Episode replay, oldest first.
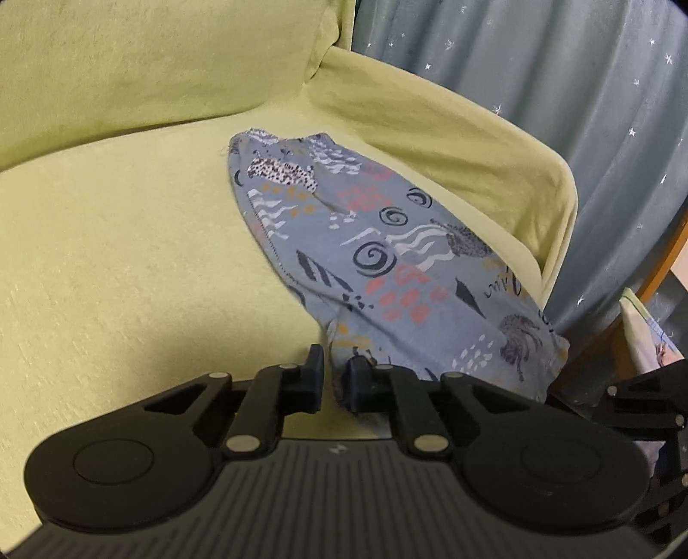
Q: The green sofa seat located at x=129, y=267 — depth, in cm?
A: 18.4
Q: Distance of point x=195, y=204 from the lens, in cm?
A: 26.1
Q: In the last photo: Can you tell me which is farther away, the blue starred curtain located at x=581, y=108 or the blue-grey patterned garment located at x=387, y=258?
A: blue starred curtain
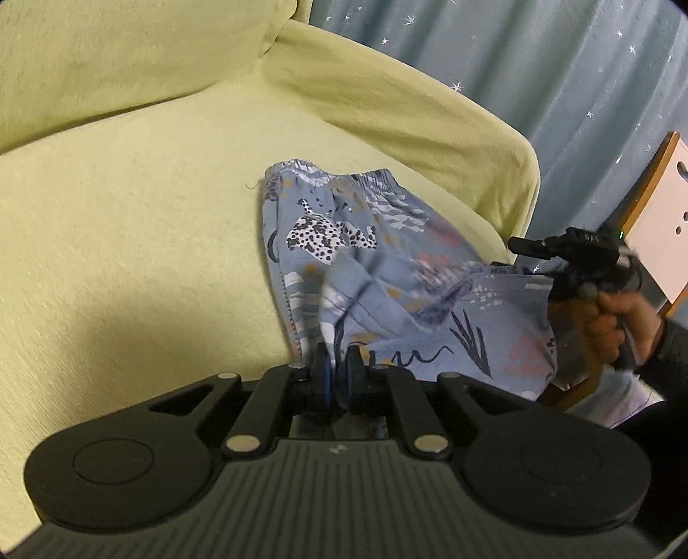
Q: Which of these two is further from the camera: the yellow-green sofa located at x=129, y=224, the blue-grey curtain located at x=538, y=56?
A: blue-grey curtain
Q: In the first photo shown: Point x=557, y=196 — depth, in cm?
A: 46.4
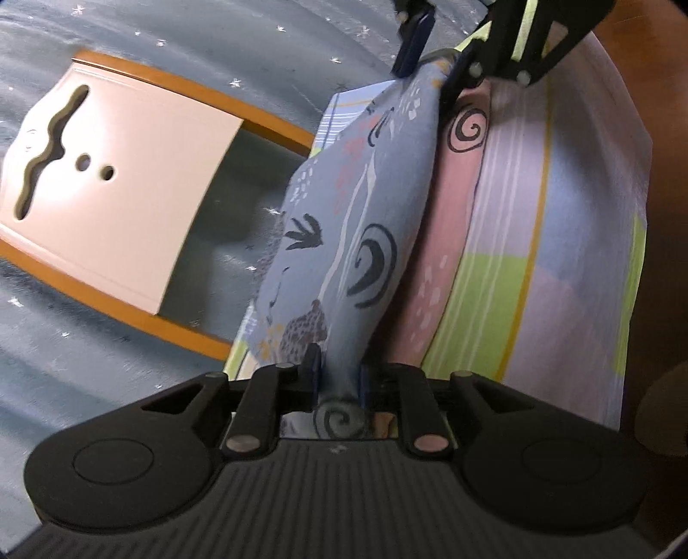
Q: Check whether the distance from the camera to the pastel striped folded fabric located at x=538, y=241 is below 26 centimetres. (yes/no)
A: Yes
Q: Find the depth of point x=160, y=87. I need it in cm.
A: 37.7
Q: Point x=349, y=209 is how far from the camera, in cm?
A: 20.4
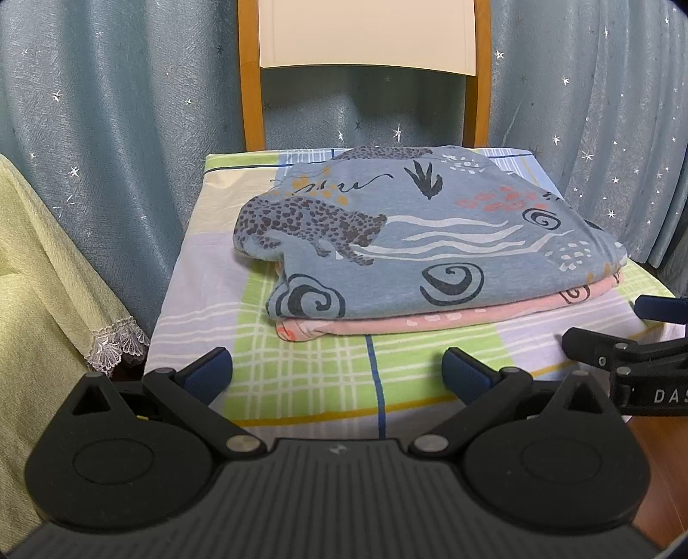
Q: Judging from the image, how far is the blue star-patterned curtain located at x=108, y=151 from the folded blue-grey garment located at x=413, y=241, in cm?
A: 49.4
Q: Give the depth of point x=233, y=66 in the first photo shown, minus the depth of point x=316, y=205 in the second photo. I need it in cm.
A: 16.9
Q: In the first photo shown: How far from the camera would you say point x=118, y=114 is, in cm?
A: 29.0
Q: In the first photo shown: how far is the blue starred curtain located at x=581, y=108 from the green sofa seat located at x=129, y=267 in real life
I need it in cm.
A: 79.9
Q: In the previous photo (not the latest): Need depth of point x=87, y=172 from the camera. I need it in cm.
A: 35.4
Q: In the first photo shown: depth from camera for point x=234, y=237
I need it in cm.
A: 24.7
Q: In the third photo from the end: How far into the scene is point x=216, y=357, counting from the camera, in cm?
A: 15.1
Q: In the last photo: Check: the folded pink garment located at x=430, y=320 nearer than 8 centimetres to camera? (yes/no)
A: No
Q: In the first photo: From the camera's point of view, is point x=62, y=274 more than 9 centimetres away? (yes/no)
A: Yes
